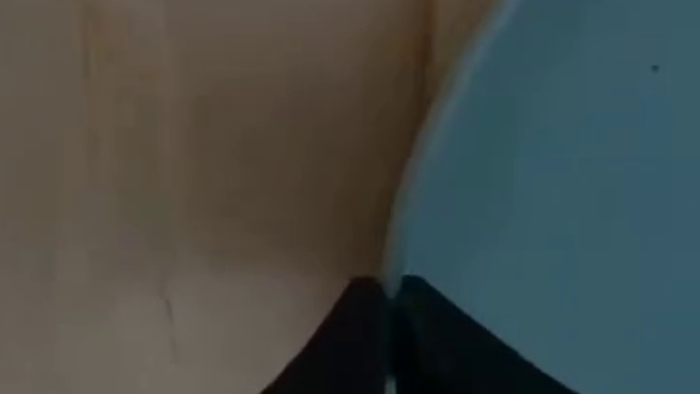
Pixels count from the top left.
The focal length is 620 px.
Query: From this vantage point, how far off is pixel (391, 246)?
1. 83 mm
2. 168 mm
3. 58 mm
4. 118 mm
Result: 4
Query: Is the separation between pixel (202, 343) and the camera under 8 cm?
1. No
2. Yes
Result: 1
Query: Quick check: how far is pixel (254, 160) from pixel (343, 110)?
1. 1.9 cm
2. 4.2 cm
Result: 1
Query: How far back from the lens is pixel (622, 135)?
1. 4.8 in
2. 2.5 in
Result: 1
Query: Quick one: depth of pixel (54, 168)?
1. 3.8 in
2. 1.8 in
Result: 1
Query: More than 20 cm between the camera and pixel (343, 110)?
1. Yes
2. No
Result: 2
